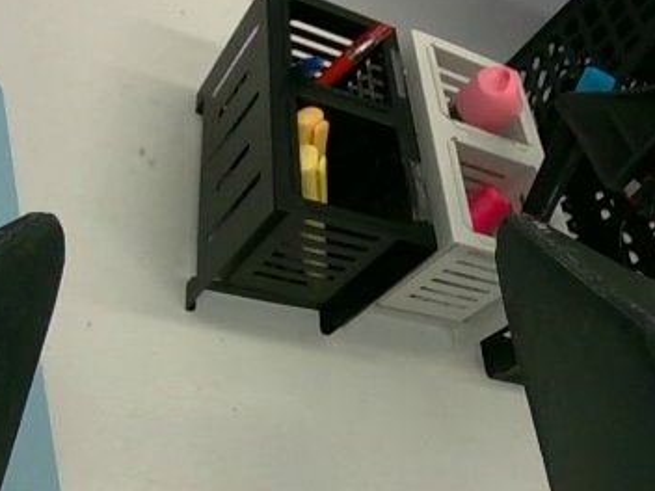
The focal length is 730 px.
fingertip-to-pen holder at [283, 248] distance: 28.1 cm.
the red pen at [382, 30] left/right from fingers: 5.9 cm right.
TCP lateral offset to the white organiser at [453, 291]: 10.7 cm right.
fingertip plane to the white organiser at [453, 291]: 15.8 cm.
